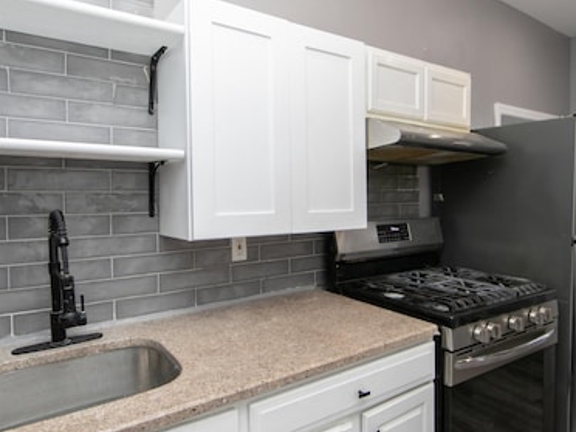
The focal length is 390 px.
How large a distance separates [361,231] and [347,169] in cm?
43

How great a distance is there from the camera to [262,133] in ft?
4.57

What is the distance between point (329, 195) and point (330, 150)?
18cm

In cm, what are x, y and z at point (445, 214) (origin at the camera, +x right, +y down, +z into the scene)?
(93, -1, 244)

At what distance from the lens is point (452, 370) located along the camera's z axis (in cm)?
146

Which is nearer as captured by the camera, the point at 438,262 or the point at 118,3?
the point at 118,3

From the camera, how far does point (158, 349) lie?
1265mm

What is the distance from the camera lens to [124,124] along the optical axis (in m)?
1.38

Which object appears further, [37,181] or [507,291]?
[507,291]

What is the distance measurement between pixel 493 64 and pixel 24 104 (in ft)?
9.50

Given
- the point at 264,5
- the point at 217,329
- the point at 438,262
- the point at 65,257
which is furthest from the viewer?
the point at 438,262

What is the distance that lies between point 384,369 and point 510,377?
28.6 inches

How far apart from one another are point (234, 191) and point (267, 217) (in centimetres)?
16

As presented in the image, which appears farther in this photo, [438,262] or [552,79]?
[552,79]

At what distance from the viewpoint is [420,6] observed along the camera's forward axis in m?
2.39

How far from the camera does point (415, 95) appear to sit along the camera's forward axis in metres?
1.94

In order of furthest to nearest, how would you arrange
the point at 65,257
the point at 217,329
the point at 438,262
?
the point at 438,262, the point at 217,329, the point at 65,257

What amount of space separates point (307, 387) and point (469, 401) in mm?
768

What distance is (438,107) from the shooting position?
6.80ft

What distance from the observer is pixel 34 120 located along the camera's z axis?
1.21m

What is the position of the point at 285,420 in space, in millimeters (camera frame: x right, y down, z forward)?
(-13, 558, 1090)

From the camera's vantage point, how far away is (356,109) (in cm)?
165

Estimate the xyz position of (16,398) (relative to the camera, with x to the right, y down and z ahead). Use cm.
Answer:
(-81, 54, 111)
